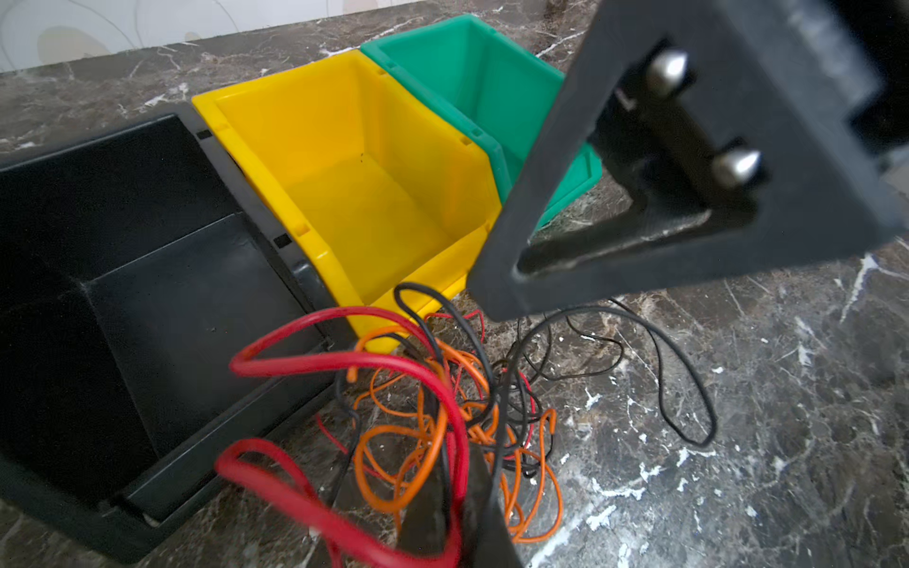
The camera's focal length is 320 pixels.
Prompt: Moving the green plastic bin at (484,84) horizontally to reach the black bin at (153,269): right or left?
Response: left

Prompt: Locate the black bin at (153,269) first; is the yellow bin at (377,184) on its left or right side in the image?
Response: right

Prompt: In the image, is the yellow bin at (377,184) down or up with respect to the green plastic bin at (484,84)?
Response: down

Prompt: Which is it in the photo: is the green plastic bin at (484,84) up or down from the black bin at (153,269)?
Response: up

